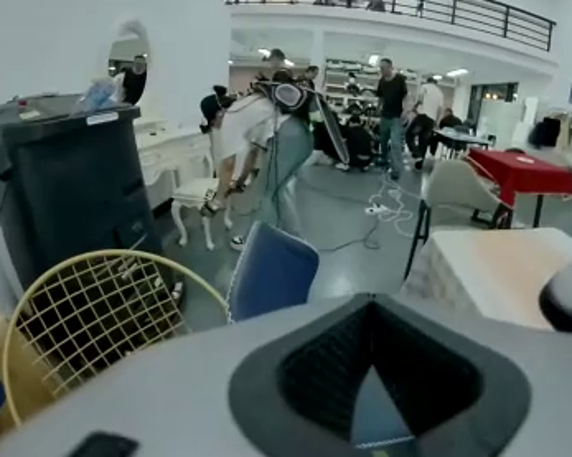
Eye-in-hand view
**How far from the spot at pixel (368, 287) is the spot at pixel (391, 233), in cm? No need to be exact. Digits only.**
72

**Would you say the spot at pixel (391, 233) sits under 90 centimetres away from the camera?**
no

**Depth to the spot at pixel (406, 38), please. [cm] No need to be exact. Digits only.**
336

